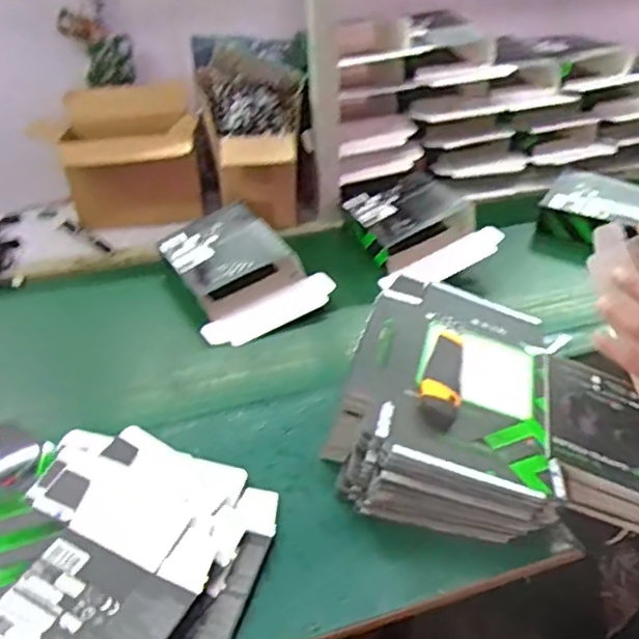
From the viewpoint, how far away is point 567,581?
1192 mm

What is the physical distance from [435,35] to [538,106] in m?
0.253

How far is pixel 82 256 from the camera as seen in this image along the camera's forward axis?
3.549 ft

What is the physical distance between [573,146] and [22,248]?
1.076 m

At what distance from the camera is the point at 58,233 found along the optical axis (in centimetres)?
114.6

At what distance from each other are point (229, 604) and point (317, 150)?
819 mm

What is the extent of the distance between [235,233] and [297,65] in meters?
0.341

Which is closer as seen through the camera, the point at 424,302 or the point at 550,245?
the point at 424,302

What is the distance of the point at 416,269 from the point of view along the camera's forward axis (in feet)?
3.388

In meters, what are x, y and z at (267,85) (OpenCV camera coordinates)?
(-0.092, -0.409, 1.141)

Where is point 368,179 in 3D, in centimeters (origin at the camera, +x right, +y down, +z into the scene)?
(9.1, -25.8, 120.8)

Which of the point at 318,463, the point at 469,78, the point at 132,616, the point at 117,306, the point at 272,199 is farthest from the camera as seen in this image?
the point at 469,78

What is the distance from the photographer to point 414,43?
124.5 centimetres

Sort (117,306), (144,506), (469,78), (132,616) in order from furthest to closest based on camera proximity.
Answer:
(469,78) → (117,306) → (144,506) → (132,616)

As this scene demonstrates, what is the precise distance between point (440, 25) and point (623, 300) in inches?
34.83

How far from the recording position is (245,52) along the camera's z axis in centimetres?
113.6

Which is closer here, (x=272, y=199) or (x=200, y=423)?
(x=200, y=423)

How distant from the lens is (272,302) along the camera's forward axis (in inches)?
37.52

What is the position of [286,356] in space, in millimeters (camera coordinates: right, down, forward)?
(-44, 50, 884)

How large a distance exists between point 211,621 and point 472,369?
0.366m

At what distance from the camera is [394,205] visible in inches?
44.04

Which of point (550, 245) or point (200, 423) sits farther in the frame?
point (550, 245)

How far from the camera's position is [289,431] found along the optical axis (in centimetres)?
77.2
